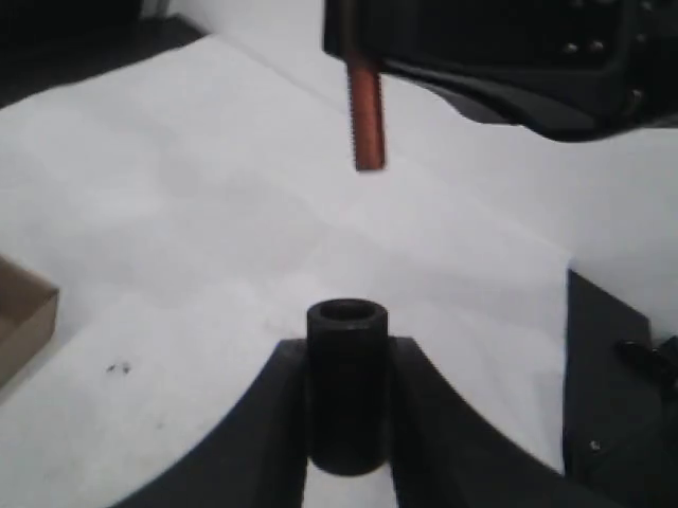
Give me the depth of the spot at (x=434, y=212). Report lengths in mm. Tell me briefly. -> Measured from the camera, the spot at (x=434, y=212) is 595 mm away.
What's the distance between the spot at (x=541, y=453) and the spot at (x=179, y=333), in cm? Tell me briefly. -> Taking depth into account, the spot at (x=541, y=453) and the spot at (x=179, y=333) are 30.2 cm apart.
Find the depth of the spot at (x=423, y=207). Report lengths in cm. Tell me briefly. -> The z-distance from the camera to the spot at (x=423, y=207) is 59.2 cm.
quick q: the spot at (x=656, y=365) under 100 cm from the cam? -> Yes.
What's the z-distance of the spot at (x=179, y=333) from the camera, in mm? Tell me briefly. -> In camera coordinates, the spot at (x=179, y=333) has a depth of 409 mm.
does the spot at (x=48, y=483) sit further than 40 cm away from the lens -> No.
